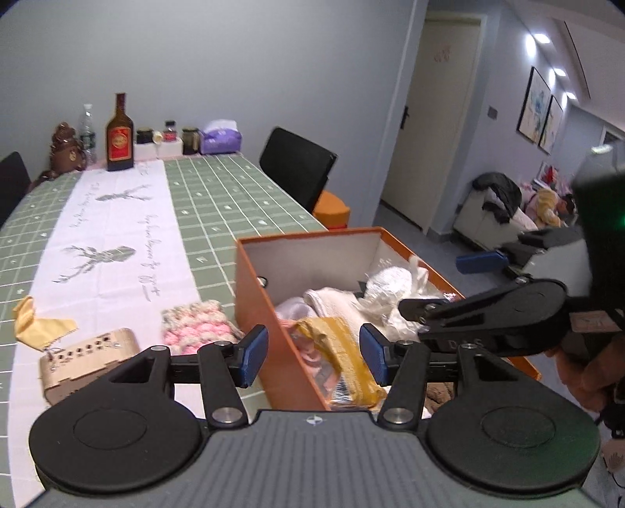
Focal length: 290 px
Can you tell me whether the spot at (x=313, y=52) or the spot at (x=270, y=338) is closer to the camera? the spot at (x=270, y=338)
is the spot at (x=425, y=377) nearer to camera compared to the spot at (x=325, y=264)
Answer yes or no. yes
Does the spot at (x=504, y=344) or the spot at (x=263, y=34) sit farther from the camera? the spot at (x=263, y=34)
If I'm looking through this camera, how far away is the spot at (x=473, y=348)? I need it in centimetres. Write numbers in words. nine centimetres
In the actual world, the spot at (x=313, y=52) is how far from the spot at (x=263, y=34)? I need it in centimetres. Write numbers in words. twenty-four centimetres
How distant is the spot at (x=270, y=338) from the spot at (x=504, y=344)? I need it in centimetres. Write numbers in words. eighteen centimetres
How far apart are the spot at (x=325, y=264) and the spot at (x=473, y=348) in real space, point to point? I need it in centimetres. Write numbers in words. thirty-one centimetres
